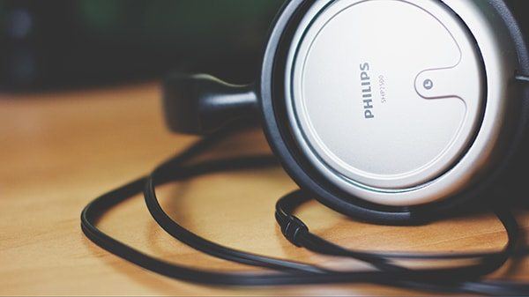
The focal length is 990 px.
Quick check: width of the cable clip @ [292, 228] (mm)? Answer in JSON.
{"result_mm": 8}
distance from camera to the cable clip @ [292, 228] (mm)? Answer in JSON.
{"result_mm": 333}
